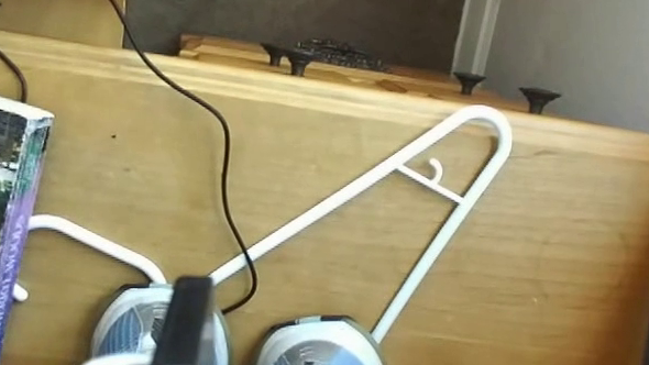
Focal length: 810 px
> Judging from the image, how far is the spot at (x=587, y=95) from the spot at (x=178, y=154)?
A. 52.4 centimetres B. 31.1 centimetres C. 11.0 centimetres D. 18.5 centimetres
A
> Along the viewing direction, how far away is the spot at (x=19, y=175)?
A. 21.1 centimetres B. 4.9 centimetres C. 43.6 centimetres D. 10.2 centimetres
C
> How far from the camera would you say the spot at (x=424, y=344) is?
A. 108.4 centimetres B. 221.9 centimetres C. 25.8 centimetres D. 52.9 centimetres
D
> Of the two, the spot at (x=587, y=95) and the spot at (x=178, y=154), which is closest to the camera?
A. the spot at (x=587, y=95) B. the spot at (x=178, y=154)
B
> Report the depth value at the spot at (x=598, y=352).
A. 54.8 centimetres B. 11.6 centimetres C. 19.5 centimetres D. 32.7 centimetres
A
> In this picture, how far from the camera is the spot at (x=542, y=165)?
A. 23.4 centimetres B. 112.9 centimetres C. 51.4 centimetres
C
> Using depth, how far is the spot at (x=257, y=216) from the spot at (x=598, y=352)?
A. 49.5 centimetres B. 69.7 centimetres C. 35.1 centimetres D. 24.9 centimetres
D
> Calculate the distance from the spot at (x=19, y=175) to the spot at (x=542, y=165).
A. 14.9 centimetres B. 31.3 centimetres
B
